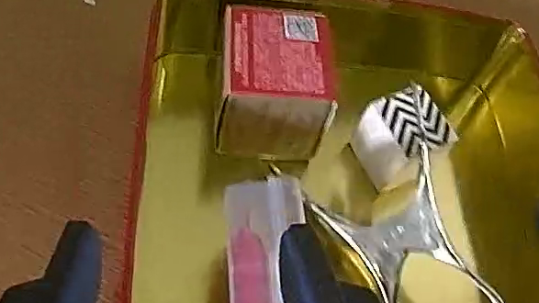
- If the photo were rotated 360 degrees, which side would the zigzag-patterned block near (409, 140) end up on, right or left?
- Right
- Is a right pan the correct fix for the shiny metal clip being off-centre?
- Yes
